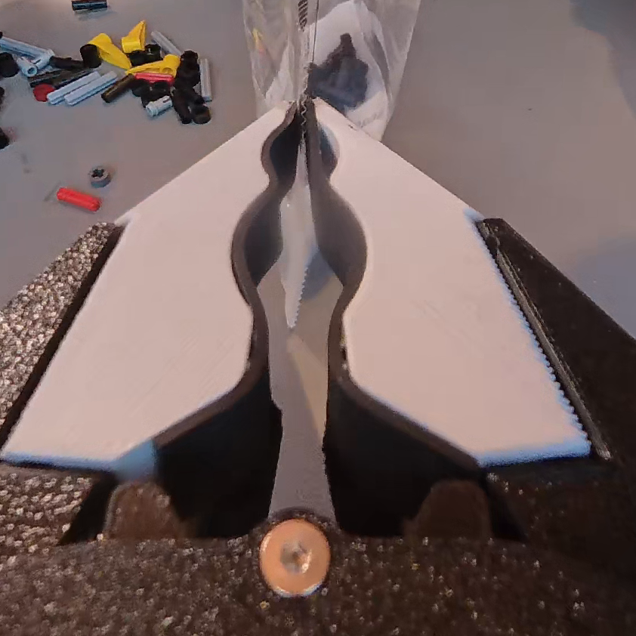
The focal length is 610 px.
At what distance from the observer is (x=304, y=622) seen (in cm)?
5.8

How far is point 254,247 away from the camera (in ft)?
0.314

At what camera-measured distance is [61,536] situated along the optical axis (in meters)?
0.063

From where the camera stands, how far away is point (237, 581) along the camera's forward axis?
0.188ft

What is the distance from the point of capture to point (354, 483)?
0.602ft

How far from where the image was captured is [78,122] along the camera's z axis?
23.6 centimetres

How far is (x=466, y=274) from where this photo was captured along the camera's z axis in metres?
0.088

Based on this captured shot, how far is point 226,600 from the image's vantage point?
0.056m
